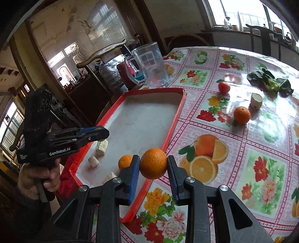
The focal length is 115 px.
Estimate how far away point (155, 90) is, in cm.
31.2
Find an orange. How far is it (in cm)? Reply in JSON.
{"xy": [153, 163], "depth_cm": 10.9}
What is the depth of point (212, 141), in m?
0.18
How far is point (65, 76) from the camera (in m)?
3.38
